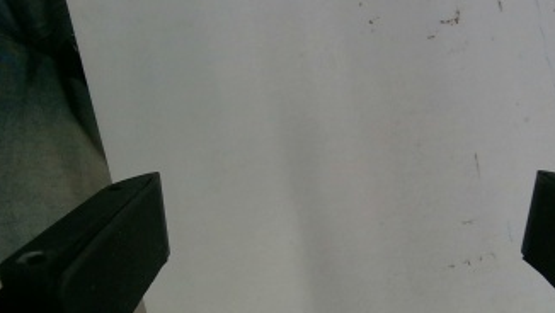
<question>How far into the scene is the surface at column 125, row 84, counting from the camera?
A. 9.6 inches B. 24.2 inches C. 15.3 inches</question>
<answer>A</answer>
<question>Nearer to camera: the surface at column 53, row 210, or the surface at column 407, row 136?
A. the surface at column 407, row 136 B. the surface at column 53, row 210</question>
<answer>A</answer>
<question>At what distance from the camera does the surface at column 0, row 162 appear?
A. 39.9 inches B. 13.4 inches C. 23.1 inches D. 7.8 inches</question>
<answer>B</answer>
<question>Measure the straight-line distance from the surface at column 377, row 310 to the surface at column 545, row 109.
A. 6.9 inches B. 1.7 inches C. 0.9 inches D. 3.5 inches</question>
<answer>A</answer>
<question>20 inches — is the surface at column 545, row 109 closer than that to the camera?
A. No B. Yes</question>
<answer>B</answer>
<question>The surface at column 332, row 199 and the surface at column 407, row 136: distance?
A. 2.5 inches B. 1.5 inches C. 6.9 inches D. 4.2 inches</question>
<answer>A</answer>
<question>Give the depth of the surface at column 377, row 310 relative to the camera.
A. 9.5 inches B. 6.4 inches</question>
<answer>A</answer>
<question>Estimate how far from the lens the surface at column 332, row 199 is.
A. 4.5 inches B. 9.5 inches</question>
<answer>B</answer>
